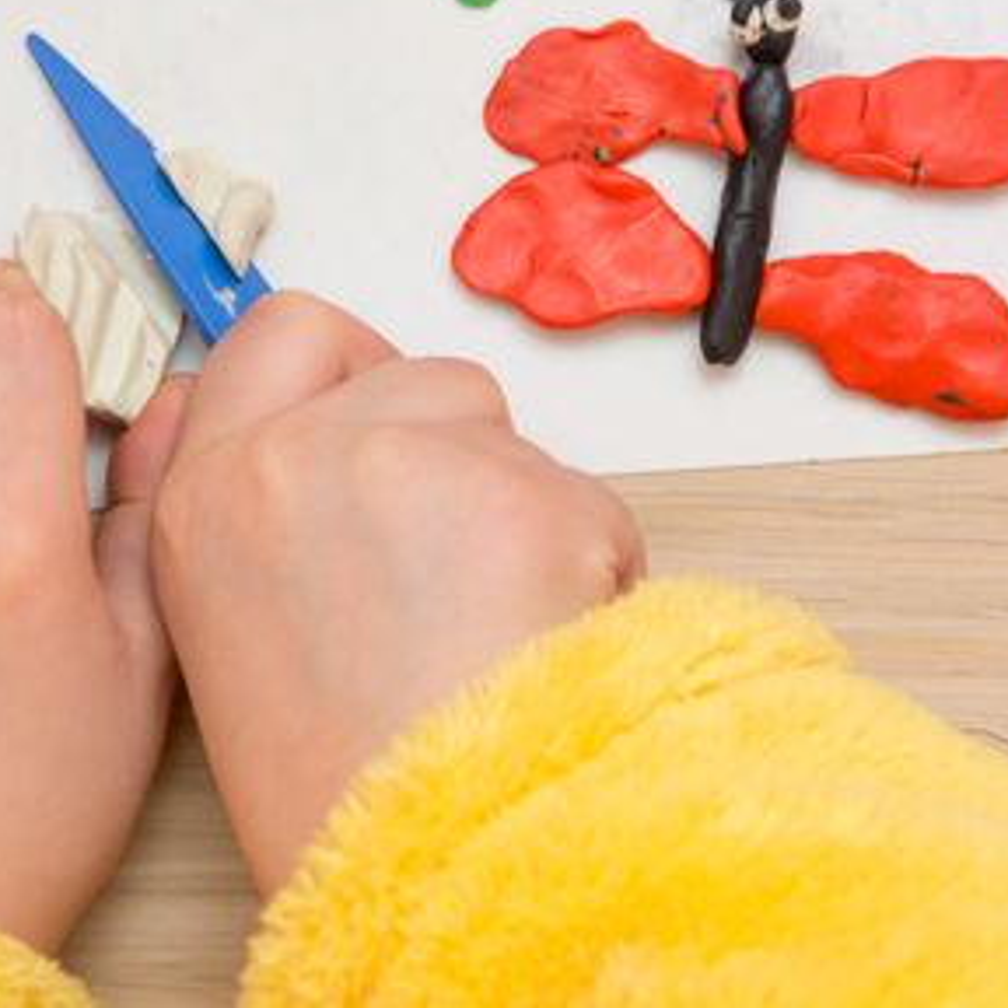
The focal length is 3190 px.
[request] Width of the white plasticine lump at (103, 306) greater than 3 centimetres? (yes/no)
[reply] no
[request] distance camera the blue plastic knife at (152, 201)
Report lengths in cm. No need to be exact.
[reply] 40 centimetres
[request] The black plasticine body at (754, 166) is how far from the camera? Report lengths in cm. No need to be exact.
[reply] 40 centimetres
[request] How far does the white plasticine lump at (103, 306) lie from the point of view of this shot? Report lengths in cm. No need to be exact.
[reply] 40 centimetres
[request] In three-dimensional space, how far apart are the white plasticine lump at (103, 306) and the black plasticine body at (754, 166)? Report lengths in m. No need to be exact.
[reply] 0.08 metres
